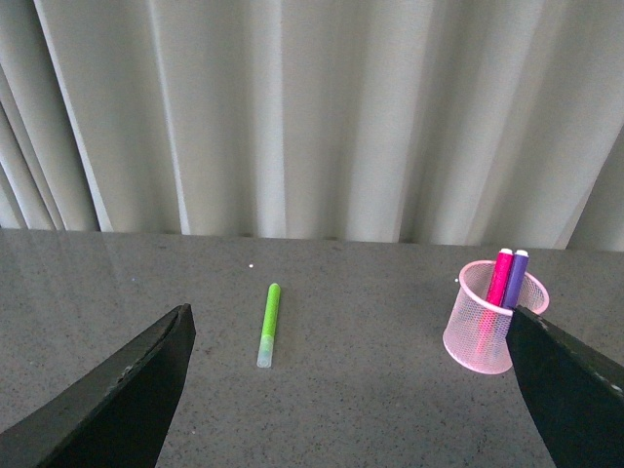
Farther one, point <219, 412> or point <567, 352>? point <219, 412>
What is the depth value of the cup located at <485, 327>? 40.1 centimeters
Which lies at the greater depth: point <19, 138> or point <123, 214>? point <123, 214>
